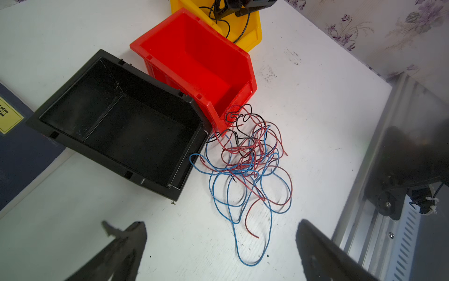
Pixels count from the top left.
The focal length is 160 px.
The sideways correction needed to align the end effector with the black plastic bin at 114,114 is 17.8cm left.
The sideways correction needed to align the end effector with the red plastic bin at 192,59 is 6.1cm left.
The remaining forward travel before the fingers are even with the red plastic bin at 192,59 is 30.3cm.
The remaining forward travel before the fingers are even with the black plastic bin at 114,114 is 18.9cm.
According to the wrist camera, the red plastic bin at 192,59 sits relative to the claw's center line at 7.8cm up.
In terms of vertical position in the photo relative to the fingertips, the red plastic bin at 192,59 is further up.
